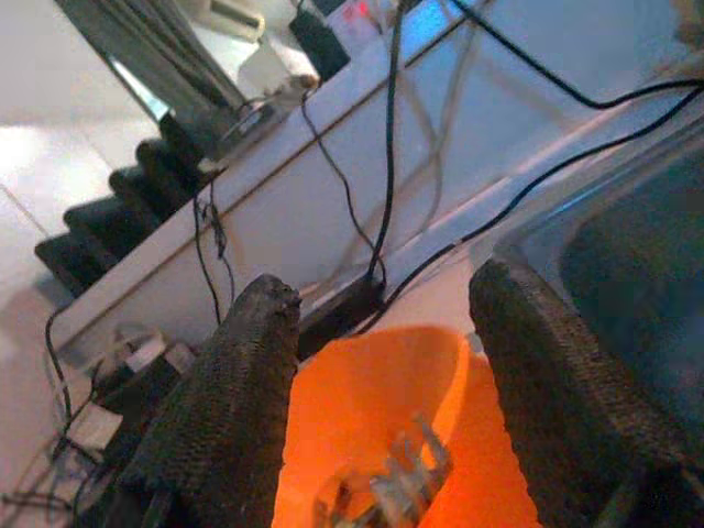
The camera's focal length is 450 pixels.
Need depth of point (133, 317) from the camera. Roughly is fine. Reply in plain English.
64 cm.
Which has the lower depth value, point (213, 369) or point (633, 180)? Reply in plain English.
Point (213, 369) is the nearer one.
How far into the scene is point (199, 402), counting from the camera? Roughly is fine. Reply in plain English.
The camera is 6 cm from point (199, 402).
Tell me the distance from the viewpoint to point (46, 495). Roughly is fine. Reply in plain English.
Roughly 57 cm from the viewpoint.
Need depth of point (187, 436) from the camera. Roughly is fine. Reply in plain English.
About 6 cm.
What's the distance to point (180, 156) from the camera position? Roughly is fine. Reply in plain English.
59 cm from the camera.
